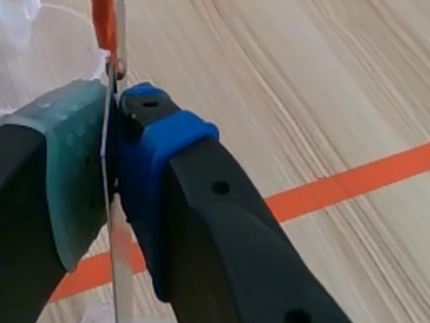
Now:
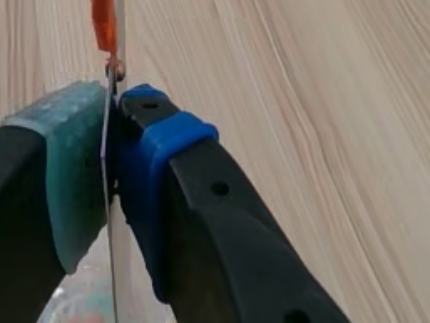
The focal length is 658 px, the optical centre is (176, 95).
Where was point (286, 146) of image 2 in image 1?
[184, 4]
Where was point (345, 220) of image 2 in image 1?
[236, 46]
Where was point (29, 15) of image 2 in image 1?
out of view
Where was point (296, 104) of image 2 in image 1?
out of view
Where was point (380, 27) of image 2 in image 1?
out of view
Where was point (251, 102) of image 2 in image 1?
out of view
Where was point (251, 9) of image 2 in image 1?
out of view
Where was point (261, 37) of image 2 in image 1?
out of view
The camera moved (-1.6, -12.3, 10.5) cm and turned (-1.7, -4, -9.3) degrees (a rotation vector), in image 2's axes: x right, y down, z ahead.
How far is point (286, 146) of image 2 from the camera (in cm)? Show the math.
Same point in image 1: (184, 4)
Lens distortion: small
With the camera's turn undone = (184, 4) rotated by (1.7, 4, 9.3) degrees = (246, -10)
Shift in y = -10 - 146 = -156 px
Pixels from centre = -10 - 95 = -105 px
Depth = (focal length * move down - pixels from centre * move ahead) / shift = (658 * (-12.3) - (-105) * 10.5) / (-156) = (-8093.4 - (-1102.5)) / (-156) = -6990.9 / (-156) = 44.8 cm
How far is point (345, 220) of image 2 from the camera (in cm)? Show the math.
Same point in image 1: (236, 46)
Lens distortion: small
With the camera's turn undone = (236, 46) rotated by (1.7, 4, 9.3) degrees = (292, 40)
Shift in y = 40 - 220 = -180 px
Pixels from centre = 40 - 95 = -55 px
Depth = (focal length * move down - pixels from centre * move ahead) / shift = (658 * (-12.3) - (-55) * 10.5) / (-180) = (-8093.4 - (-577.5)) / (-180) = -7515.9 / (-180) = 41.8 cm
